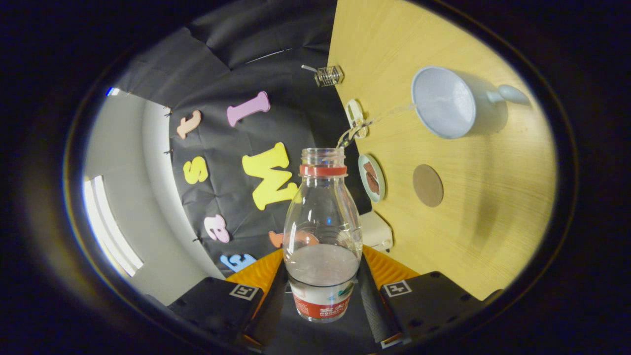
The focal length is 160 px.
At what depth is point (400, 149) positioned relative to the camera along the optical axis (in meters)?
0.375

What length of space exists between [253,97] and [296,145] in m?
0.453

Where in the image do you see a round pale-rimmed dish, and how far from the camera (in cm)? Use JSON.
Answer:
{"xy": [372, 178], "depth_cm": 55.9}

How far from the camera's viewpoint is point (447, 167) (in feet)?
0.715

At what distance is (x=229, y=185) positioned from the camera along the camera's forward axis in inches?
34.81

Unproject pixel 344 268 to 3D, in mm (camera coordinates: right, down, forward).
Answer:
(17, 66, 96)

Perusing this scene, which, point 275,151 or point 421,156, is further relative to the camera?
point 275,151

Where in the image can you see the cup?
(443, 103)

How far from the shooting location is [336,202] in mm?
100

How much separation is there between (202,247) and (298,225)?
1597mm

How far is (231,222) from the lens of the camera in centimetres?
92.8

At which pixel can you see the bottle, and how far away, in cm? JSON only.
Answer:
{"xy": [322, 231], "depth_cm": 9.6}

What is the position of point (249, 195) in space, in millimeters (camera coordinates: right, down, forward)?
(-408, 82, 878)

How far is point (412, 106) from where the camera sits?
9.92 inches

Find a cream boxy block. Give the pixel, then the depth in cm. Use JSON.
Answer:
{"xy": [375, 230], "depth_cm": 52.5}

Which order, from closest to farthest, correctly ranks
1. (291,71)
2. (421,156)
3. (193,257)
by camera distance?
(421,156) < (291,71) < (193,257)

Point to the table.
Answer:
[493, 206]

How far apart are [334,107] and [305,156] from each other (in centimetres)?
77.9

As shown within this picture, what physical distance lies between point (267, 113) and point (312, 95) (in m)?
0.267

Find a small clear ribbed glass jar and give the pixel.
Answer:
(329, 75)

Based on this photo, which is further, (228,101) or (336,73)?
(228,101)

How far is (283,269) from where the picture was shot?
4.19 inches

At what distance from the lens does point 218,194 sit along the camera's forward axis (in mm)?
906
